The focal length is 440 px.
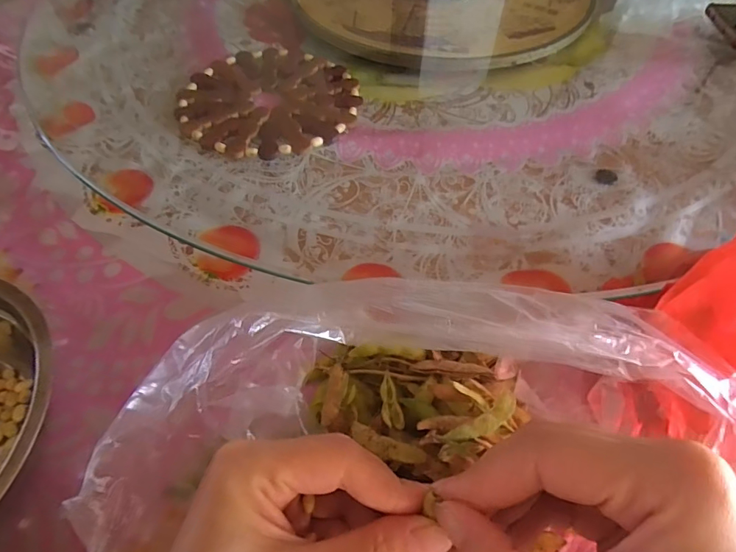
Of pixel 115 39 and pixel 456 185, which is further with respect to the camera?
pixel 115 39

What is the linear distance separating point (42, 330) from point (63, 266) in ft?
0.355

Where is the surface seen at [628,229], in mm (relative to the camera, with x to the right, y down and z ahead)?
(188, -34, 316)

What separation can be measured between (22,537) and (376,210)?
0.274 meters

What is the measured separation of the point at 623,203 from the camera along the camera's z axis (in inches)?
12.93

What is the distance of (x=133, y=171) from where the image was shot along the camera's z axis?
0.350 m

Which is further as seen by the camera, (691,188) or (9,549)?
(691,188)

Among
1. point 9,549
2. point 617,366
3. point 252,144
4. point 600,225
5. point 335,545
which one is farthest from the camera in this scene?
point 252,144

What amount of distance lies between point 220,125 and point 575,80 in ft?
1.040

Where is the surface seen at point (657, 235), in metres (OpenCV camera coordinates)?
(0.207, -0.029, 0.314)

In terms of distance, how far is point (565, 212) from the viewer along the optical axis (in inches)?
12.86

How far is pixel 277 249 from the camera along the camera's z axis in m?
0.307

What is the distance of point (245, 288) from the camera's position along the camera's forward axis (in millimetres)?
296

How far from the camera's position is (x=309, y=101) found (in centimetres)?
39.1

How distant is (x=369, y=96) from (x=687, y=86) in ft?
0.973

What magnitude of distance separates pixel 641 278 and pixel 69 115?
468mm

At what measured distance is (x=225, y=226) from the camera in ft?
1.049

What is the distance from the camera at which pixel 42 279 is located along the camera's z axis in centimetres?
30.5

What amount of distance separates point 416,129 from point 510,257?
147 mm

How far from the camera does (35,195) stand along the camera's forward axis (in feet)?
1.138

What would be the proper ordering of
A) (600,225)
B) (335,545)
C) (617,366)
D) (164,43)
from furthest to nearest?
(164,43) → (600,225) → (617,366) → (335,545)

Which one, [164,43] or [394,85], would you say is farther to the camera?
[164,43]

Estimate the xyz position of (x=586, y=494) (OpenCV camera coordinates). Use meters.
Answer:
(0.063, 0.062, 0.126)
